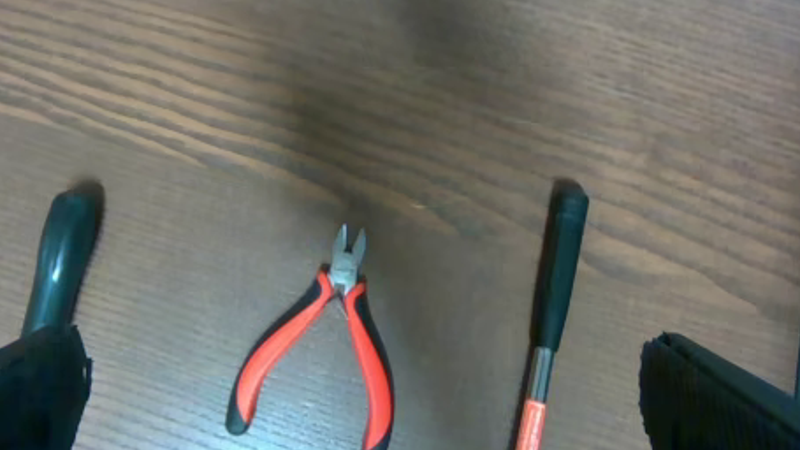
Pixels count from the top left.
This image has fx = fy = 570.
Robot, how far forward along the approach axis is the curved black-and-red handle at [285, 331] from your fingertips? 13.5 cm
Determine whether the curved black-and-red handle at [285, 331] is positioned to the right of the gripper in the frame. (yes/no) no
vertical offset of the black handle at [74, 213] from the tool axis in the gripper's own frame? down by 6.9 cm
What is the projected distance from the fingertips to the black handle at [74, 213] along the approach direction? 15.8 cm
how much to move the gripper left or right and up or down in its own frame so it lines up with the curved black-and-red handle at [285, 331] left by 3.8 cm, down by 11.9 cm
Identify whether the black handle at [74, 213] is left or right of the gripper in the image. left
